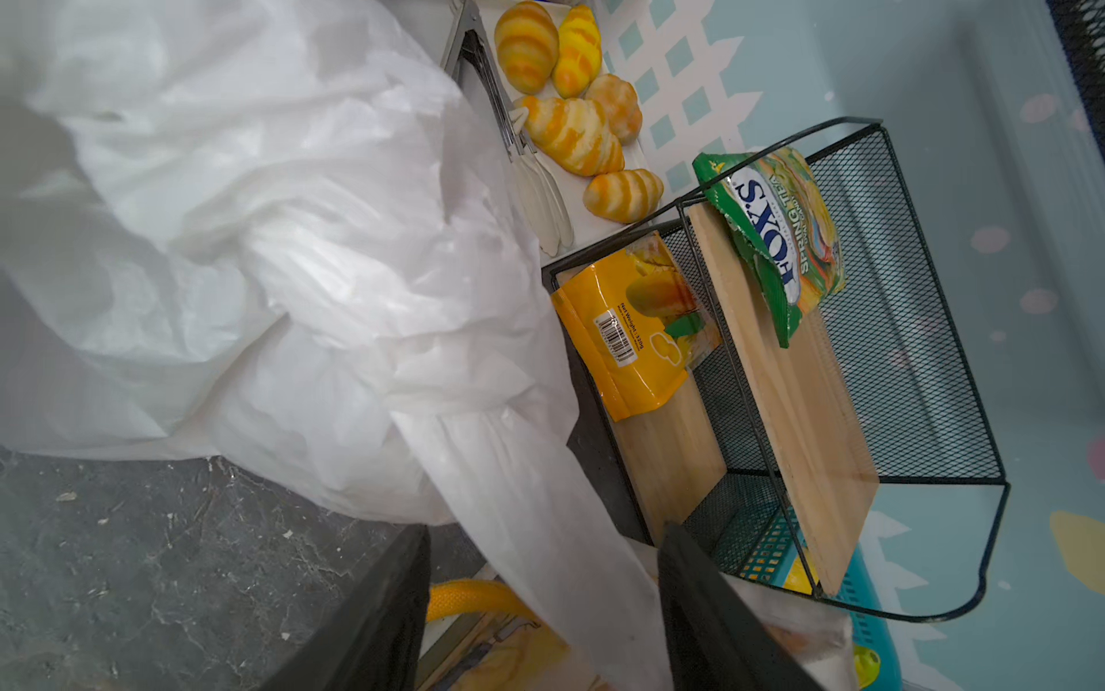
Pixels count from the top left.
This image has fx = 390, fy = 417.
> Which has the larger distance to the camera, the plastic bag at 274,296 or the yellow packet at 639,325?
the yellow packet
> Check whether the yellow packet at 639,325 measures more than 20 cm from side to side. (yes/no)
no
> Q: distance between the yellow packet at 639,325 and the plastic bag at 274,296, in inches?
12.0 in
